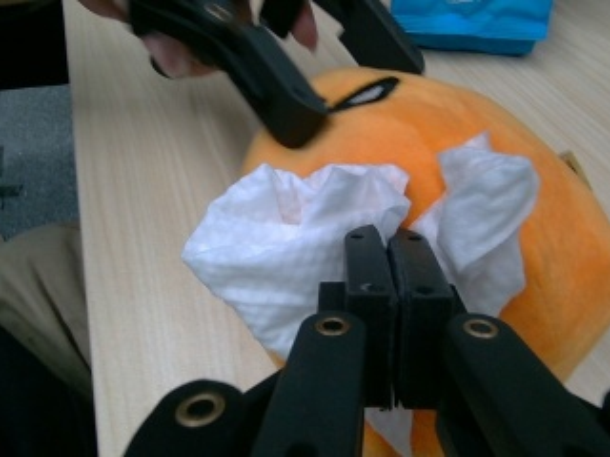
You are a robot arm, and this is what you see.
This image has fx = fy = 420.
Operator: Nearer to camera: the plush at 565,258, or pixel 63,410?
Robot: The plush at 565,258.
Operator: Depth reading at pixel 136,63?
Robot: 32.7 centimeters.
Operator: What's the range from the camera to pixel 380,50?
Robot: 16.8 centimeters.
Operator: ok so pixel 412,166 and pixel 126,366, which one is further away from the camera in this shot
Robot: Pixel 126,366.
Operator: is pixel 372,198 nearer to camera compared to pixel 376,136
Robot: Yes.
